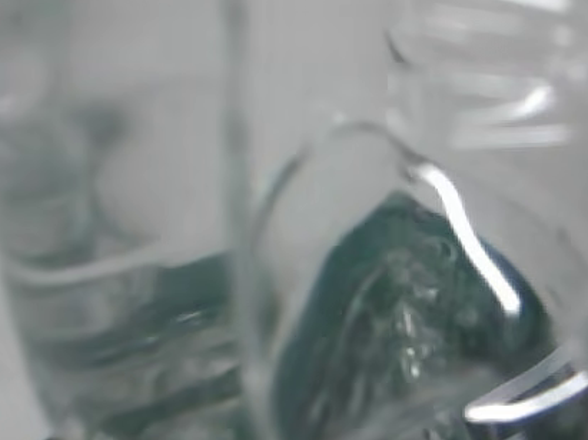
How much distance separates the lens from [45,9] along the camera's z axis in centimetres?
26.6

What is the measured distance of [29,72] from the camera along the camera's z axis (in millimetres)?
263

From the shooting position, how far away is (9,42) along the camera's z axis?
10.33 inches

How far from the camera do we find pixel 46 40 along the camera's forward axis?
0.27 m

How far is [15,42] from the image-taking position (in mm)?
263
